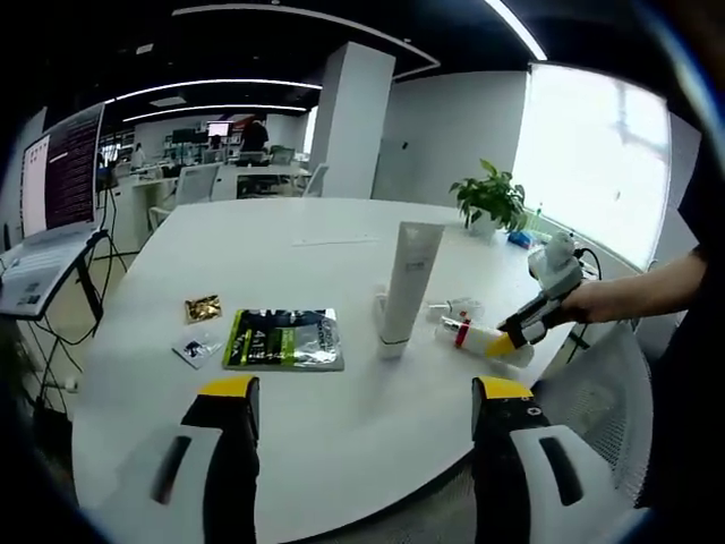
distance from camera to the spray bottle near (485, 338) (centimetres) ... 32
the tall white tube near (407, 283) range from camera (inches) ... 10
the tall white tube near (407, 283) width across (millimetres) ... 44
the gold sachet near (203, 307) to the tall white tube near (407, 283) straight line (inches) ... 13
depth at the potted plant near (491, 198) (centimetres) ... 92
